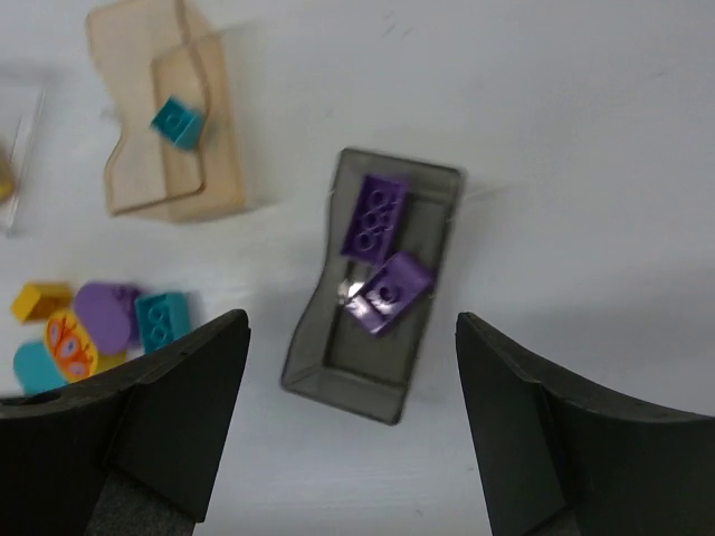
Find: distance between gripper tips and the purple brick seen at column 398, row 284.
Approximately 15.8 cm.

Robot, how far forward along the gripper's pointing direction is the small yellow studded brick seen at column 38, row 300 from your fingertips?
Approx. 12.7 cm.

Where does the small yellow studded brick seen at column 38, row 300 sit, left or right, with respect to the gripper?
For the small yellow studded brick seen at column 38, row 300, it's left.

